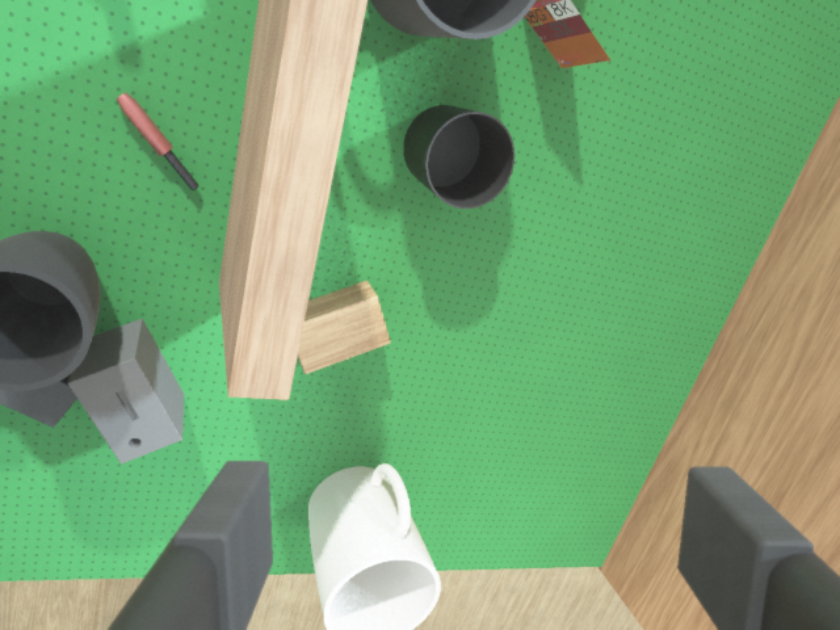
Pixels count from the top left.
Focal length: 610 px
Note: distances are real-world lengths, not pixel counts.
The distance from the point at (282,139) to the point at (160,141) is 167 millimeters.
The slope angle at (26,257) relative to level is 89 degrees.
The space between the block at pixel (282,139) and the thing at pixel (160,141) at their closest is 23 millimeters.
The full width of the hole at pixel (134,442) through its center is 8 millimeters.
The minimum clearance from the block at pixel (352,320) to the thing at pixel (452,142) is 89 millimeters.
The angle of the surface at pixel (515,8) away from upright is 1 degree.
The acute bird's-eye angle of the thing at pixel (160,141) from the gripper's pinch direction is 60 degrees.
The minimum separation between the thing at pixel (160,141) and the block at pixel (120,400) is 106 millimeters.
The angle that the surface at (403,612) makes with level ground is 90 degrees.
